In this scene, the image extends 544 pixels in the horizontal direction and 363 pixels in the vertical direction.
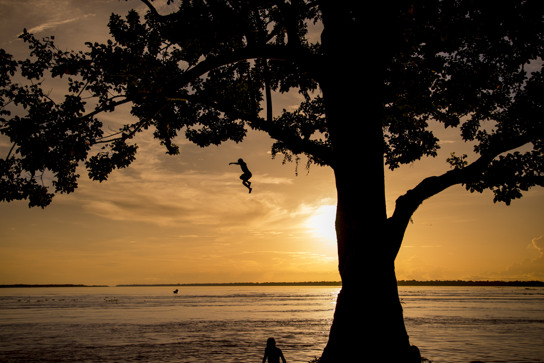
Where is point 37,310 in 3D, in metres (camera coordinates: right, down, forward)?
(-29.89, 16.46, 42.50)

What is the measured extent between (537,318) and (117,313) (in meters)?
42.2

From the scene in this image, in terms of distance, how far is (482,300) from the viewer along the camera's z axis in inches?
2341

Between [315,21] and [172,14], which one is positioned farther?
[315,21]

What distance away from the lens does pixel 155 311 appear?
132ft

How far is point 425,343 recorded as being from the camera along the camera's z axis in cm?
1709

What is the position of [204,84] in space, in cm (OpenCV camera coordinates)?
(-246, -357, 1221)

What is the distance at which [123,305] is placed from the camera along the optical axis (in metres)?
53.0

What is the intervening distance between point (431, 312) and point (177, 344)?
29.4 meters

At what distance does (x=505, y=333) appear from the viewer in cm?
2081

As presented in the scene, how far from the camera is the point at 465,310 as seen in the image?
3784 cm

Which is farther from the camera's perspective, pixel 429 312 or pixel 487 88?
pixel 429 312

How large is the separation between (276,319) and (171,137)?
75.7ft

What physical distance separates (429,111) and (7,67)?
40.7ft

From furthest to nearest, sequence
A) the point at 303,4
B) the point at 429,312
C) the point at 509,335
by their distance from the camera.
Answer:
the point at 429,312 → the point at 509,335 → the point at 303,4

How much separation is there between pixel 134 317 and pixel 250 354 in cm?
2217

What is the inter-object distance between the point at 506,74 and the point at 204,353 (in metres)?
16.1

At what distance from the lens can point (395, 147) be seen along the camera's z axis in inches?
510

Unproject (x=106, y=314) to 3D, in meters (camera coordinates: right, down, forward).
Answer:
(-18.02, 14.53, 36.38)

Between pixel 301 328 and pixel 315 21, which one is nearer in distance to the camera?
pixel 315 21

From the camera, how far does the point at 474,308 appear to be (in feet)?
135

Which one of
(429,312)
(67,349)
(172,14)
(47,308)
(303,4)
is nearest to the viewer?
(172,14)

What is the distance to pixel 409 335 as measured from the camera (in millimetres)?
19875
